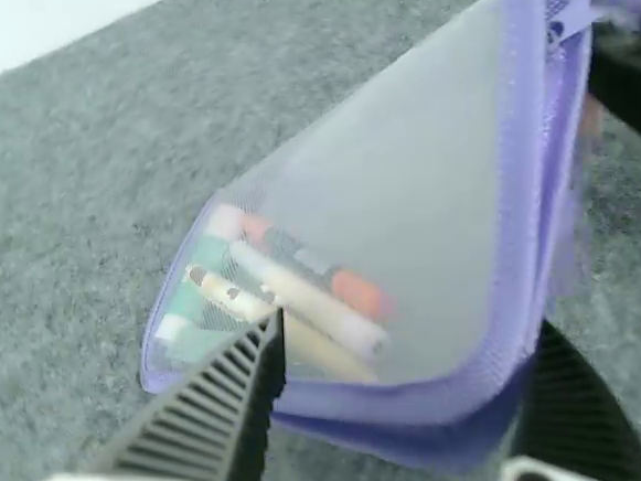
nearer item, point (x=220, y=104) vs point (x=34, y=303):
Point (x=34, y=303).
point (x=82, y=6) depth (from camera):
41 cm.
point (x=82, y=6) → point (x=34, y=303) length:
26 cm.
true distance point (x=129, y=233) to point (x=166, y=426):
24 cm.
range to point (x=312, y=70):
37 cm.
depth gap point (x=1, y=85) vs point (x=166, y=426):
31 cm.
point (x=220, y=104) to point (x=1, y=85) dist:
19 cm.
